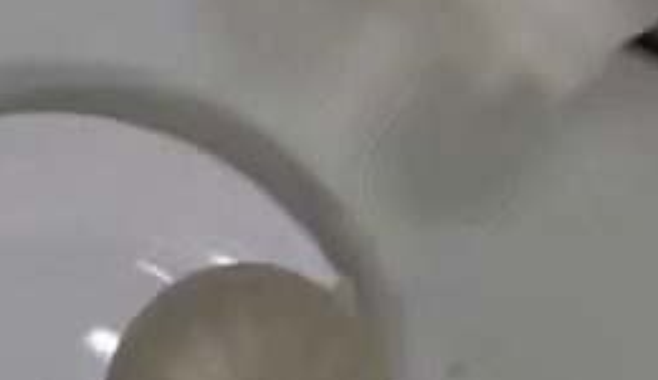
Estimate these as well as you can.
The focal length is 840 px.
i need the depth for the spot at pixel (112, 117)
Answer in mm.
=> 379 mm
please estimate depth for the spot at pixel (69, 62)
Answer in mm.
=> 372 mm
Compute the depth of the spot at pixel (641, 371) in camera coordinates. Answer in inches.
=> 18 in
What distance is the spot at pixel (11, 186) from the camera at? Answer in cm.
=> 35 cm
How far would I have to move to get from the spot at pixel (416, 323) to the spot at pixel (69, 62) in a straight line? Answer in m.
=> 0.21 m
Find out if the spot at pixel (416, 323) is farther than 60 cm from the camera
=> No
